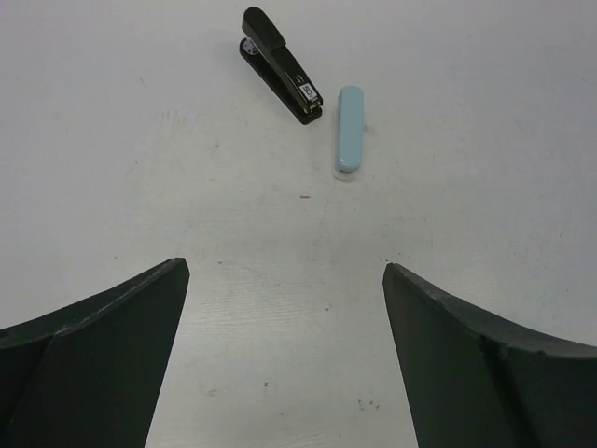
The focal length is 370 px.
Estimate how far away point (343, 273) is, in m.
0.407
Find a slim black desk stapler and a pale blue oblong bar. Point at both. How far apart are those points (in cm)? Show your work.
Slim black desk stapler: at (279, 65), depth ≈ 43.6 cm
Pale blue oblong bar: at (349, 129), depth ≈ 41.8 cm
Difference across the image ≈ 11.4 cm
Depth difference = 43.6 - 41.8 = 1.8 cm
Total distance = sqrt(difference across the image^2 + depth difference^2) = sqrt(11.4^2 + 1.8^2) = 11.5 cm
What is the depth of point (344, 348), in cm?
38.1
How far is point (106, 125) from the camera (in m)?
0.437
